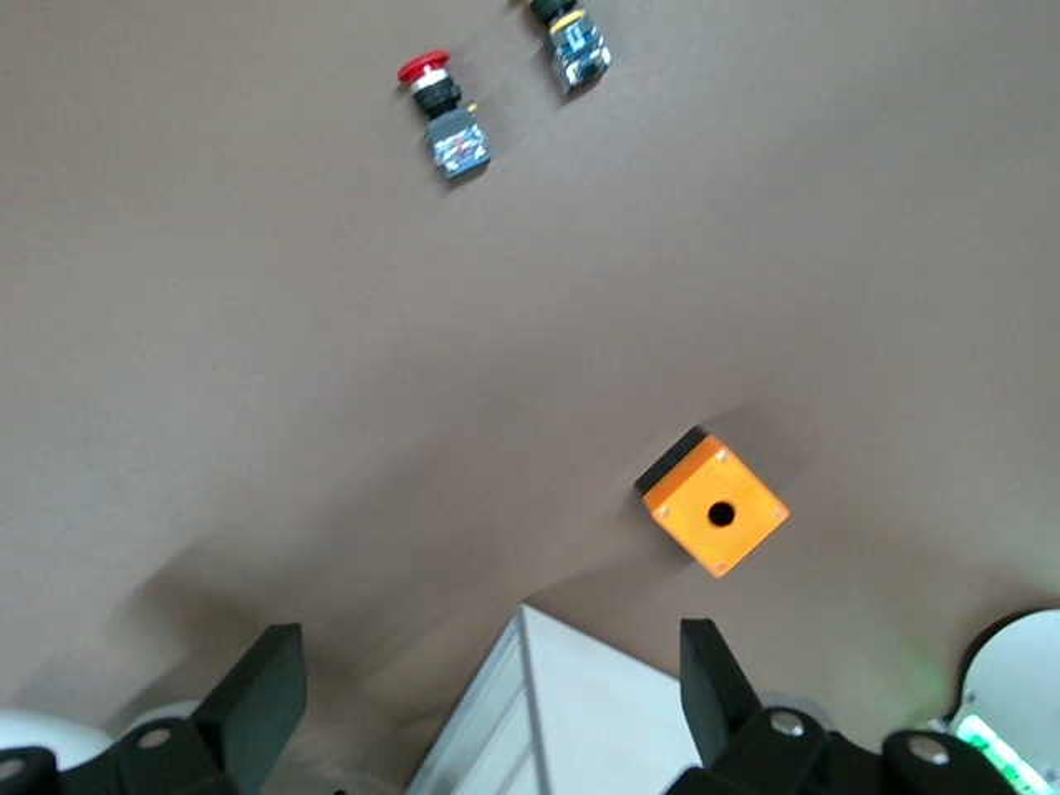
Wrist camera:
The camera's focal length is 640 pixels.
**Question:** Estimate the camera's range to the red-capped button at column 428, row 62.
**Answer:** 417mm.

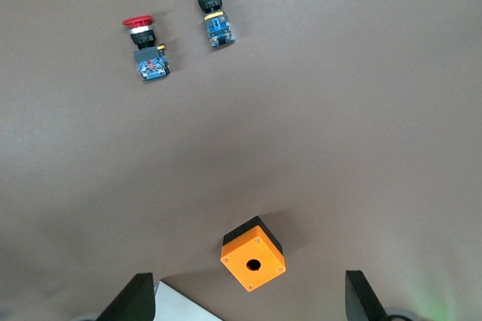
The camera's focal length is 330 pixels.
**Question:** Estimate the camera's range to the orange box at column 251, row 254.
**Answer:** 489mm.

